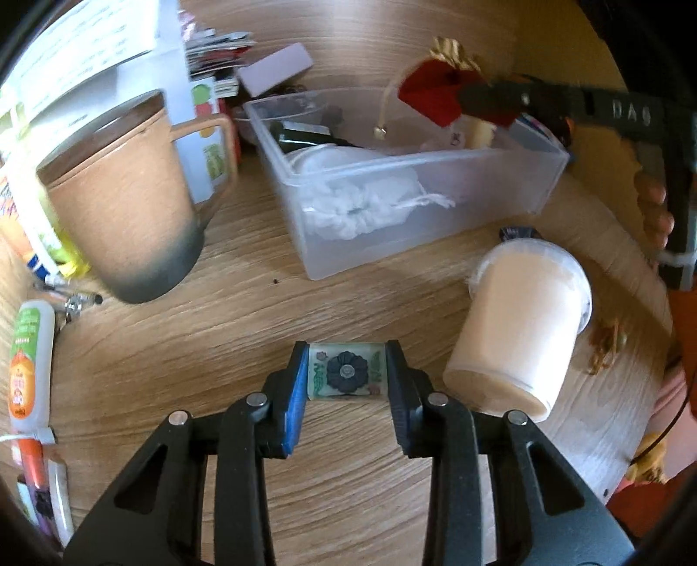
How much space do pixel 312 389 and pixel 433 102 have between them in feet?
0.528

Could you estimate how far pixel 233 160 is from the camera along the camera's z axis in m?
0.141

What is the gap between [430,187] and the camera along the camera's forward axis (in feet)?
0.453

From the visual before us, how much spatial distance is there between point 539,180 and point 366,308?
0.644 ft

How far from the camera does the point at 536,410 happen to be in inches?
2.93

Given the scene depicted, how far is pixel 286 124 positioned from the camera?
7.42 inches

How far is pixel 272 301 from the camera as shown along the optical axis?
0.150 m

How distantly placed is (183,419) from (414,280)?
0.144 m

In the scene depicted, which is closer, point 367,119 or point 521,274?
point 521,274

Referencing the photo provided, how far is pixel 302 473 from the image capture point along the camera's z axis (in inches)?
3.76

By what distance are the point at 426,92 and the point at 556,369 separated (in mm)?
153

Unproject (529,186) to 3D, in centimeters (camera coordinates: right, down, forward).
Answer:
(15.8, -8.5, 18.5)

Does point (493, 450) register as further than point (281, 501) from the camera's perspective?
No

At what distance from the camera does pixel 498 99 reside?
104 mm

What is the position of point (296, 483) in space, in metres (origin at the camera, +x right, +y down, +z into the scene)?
(-0.023, 0.088, 0.092)

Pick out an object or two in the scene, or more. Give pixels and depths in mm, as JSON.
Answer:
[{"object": "pouch", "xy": [436, 93], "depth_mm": 120}, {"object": "white drawstring bag", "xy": [362, 200], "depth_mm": 125}, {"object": "cream cup", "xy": [523, 322], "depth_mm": 85}, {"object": "bin", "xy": [418, 204], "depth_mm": 147}, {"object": "brown lidded mug", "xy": [126, 204], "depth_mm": 93}, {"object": "dark flower", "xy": [347, 371], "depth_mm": 109}]

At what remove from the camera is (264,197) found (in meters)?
0.212

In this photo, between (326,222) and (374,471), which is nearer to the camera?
(374,471)
